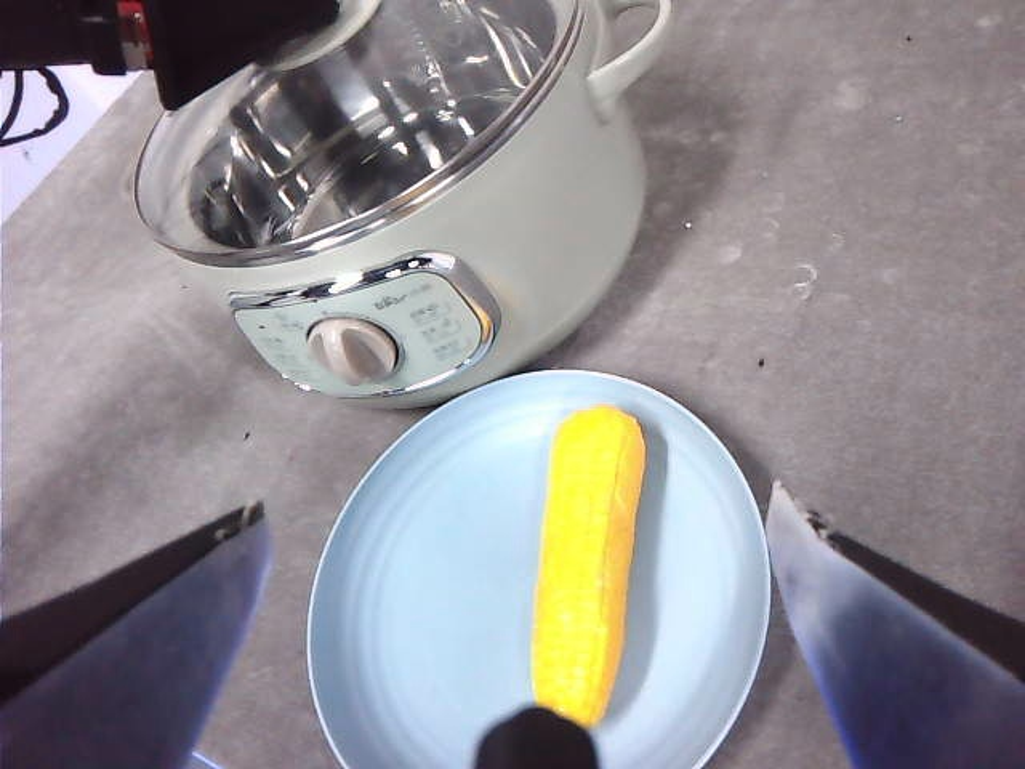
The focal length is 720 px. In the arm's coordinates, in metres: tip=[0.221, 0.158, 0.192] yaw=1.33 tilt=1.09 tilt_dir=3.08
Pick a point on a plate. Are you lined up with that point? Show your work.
Plate: pixel (401, 591)
Where the gripper would land if lowered vertically: (673, 743)
Offset right in the image ≈ -0.119 m
Offset up in the image ≈ 0.074 m
Image right, in the arm's axes = (cos(yaw), sin(yaw)) = (cos(1.33), sin(1.33)) = (0.238, 0.971)
Image up, in the arm's axes = (-sin(yaw), cos(yaw)) = (-0.971, 0.238)
Move = offset right × image right + offset up × image up = -0.119 × (0.238, 0.971) + 0.074 × (-0.971, 0.238) = (-0.100, -0.098) m
Target = tip + move = (0.221, 0.158) + (-0.100, -0.098) = (0.121, 0.060) m
Length of the move = √((-0.100)² + (-0.098)²) = 0.140 m
Lined up (within 0.02 m)? 0.140 ≥ 0.02, so no
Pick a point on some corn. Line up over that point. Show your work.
Corn: pixel (590, 563)
Where the gripper would land if lowered vertically: (673, 743)
Offset right in the image ≈ -0.020 m
Offset up in the image ≈ 0.058 m
Image right, in the arm's axes = (cos(yaw), sin(yaw)) = (cos(1.33), sin(1.33)) = (0.238, 0.971)
Image up, in the arm's axes = (-sin(yaw), cos(yaw)) = (-0.971, 0.238)
Move = offset right × image right + offset up × image up = -0.020 × (0.238, 0.971) + 0.058 × (-0.971, 0.238) = (-0.061, -0.006) m
Target = tip + move = (0.221, 0.158) + (-0.061, -0.006) = (0.160, 0.152) m
Length of the move = √((-0.061)² + (-0.006)²) = 0.061 m
Lined up before the move (within 0.02 m)? 0.061 ≥ 0.02, so no
